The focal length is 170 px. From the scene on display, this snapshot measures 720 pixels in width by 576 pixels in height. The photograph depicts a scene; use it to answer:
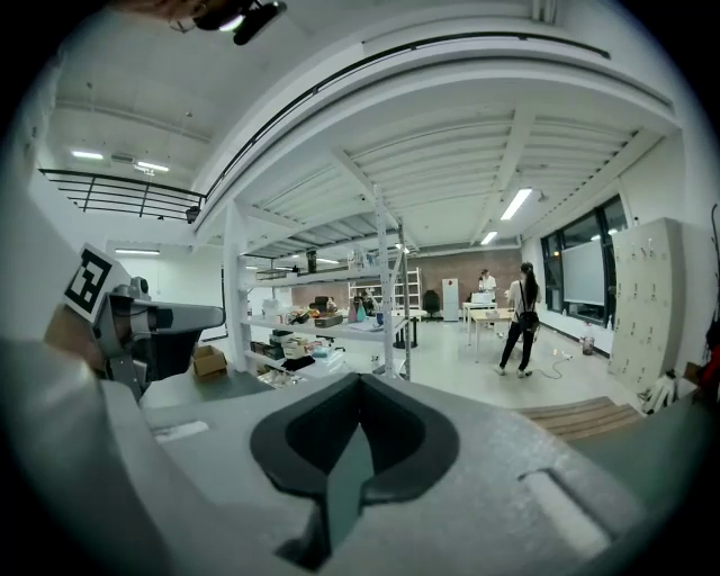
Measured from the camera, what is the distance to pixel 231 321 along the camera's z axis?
1.812 meters

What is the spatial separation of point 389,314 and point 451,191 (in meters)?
2.708

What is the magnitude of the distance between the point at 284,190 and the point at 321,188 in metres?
0.564

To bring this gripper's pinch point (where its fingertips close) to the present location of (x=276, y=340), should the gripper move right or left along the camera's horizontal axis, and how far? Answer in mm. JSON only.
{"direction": "left", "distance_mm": 1101}

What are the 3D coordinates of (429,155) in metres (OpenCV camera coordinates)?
(0.841, -1.654, 1.695)

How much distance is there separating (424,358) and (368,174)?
3157 millimetres

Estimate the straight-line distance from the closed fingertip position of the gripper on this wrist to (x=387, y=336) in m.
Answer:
0.950

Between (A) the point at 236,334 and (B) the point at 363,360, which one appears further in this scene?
(A) the point at 236,334

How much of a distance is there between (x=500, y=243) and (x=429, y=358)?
451.7 centimetres

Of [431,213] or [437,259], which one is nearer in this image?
[431,213]

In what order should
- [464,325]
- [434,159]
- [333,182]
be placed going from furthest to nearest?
1. [464,325]
2. [333,182]
3. [434,159]

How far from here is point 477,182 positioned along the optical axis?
2114 mm

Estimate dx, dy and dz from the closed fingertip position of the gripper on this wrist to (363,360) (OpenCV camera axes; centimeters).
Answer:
(3.7, 64.7, 150.6)

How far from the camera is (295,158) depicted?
139.3 centimetres

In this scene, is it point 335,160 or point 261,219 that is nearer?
point 335,160

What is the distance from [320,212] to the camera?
305.3cm

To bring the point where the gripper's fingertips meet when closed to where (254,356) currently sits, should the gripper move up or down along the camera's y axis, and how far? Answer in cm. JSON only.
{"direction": "down", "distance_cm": 73.6}

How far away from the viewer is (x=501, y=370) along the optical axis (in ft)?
6.317

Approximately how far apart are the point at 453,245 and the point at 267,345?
5.734m

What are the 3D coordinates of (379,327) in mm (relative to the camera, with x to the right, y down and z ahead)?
(130, 263, 1156)

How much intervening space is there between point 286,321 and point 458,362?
107.72 inches

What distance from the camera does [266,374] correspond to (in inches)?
81.67

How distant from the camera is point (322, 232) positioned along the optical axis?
1.471m

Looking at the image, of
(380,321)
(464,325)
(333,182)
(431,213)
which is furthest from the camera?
(464,325)

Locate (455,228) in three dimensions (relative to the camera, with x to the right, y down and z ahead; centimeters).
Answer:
(258.9, -168.0, 419.0)

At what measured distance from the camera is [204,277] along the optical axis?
3.778m

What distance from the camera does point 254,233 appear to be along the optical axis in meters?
3.621
